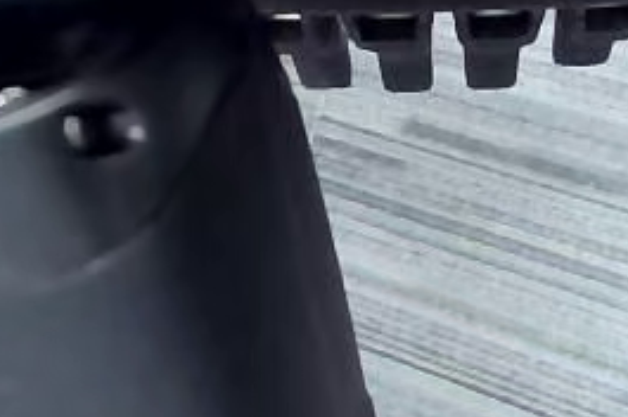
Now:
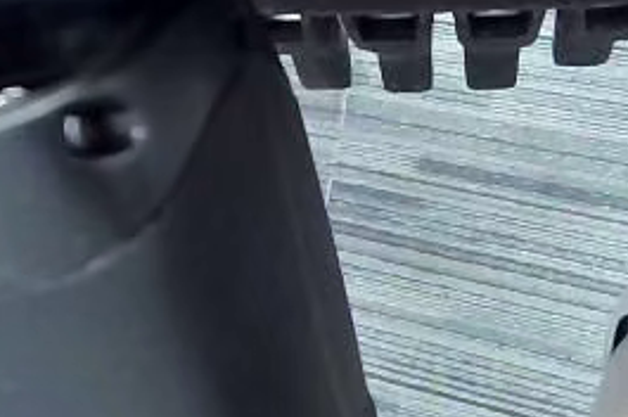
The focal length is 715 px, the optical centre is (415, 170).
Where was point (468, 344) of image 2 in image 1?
[436, 314]
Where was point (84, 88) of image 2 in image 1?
on the gripper
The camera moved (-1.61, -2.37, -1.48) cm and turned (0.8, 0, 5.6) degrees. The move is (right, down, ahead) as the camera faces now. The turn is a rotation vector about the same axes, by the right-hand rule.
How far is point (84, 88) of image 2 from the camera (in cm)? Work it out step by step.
Match in image 1: it moves with the camera, so can't triangulate
Depth by eye ≈ 4.8 cm
